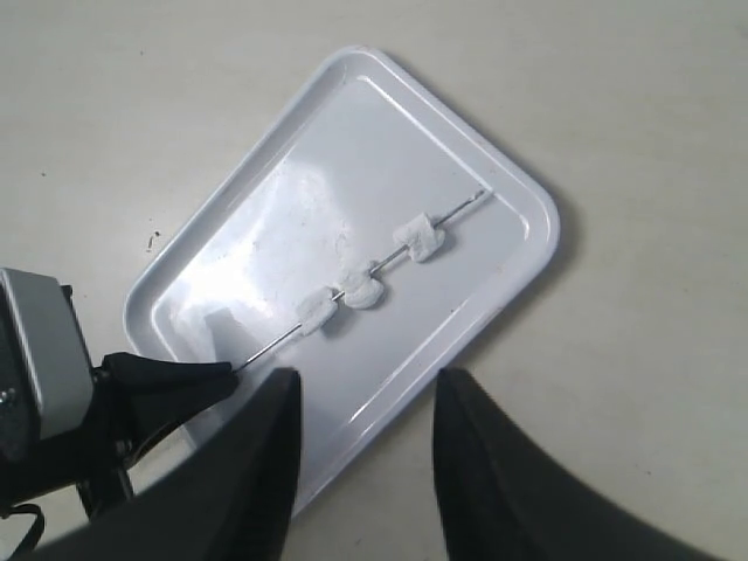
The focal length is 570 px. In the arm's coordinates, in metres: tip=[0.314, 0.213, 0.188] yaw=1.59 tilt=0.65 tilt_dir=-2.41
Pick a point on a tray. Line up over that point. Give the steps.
Tray: at (365, 152)
Spot straight below the gripper: (533, 361)
Gap right in the picture ≈ -0.099 m
Gap up in the picture ≈ 0.123 m
Picture right, in the arm's axes = (cos(yaw), sin(yaw)) = (cos(1.59), sin(1.59)) = (-0.019, 1.000)
Picture up, in the arm's axes = (-sin(yaw), cos(yaw)) = (-1.000, -0.019)
Move = gap right × picture right + gap up × picture up = -0.099 × (-0.019, 1.000) + 0.123 × (-1.000, -0.019) = (-0.121, -0.101) m
Target = tip + move = (0.314, 0.213) + (-0.121, -0.101) = (0.193, 0.112) m
Length of the move = √((-0.121)² + (-0.101)²) = 0.158 m
Lined up already (within 0.02 m)? 0.158 ≥ 0.02, so no
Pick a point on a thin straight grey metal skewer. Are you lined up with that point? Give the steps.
Thin straight grey metal skewer: at (479, 193)
Spot straight below the gripper: (533, 361)
Gap right in the picture ≈ -0.027 m
Gap up in the picture ≈ 0.091 m
Picture right, in the arm's axes = (cos(yaw), sin(yaw)) = (cos(1.59), sin(1.59)) = (-0.019, 1.000)
Picture up, in the arm's axes = (-sin(yaw), cos(yaw)) = (-1.000, -0.019)
Move = gap right × picture right + gap up × picture up = -0.027 × (-0.019, 1.000) + 0.091 × (-1.000, -0.019) = (-0.090, -0.029) m
Target = tip + move = (0.314, 0.213) + (-0.090, -0.029) = (0.224, 0.184) m
Length of the move = √((-0.090)² + (-0.029)²) = 0.095 m
Lined up (within 0.02 m)? 0.095 ≥ 0.02, so no
